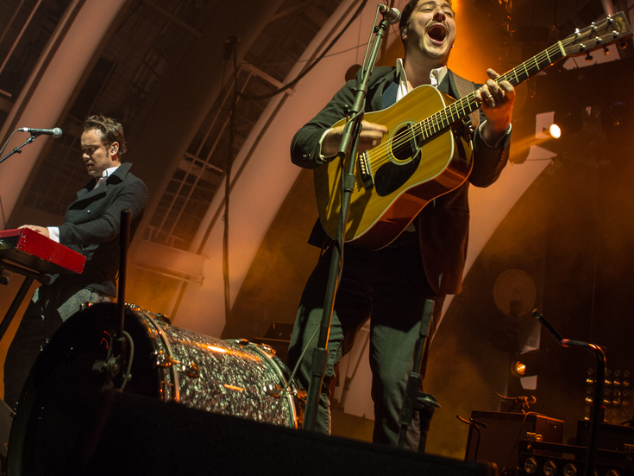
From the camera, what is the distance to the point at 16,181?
600cm

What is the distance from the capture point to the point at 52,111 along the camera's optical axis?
587 centimetres

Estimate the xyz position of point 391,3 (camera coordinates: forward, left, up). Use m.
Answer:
(6.39, -0.84, 2.67)

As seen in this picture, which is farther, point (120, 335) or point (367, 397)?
point (367, 397)

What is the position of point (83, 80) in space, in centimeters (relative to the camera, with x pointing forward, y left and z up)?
(591, 256, 172)

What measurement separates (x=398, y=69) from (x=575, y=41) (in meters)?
0.71

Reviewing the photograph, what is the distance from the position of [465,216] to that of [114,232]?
6.27ft

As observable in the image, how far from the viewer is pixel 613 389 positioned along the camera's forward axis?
7.70 meters

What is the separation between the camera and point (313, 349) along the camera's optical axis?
2.02 metres

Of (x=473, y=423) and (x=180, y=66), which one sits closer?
(x=473, y=423)

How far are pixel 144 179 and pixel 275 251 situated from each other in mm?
2251

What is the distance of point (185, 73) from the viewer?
6.80m

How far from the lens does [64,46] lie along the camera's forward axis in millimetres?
5786

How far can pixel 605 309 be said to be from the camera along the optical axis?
373 inches

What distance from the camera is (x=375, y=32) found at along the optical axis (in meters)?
2.19

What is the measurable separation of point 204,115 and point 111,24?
4.77 feet

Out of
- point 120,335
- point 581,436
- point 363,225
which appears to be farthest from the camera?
point 581,436

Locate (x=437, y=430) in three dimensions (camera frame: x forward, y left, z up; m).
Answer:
(10.01, -2.08, -3.35)

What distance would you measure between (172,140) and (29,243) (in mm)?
4198

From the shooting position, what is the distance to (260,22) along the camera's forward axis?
6622 millimetres

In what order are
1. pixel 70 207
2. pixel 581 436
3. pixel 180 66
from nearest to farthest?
pixel 70 207 < pixel 581 436 < pixel 180 66

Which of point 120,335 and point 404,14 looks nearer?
point 120,335

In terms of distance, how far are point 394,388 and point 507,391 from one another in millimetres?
9533
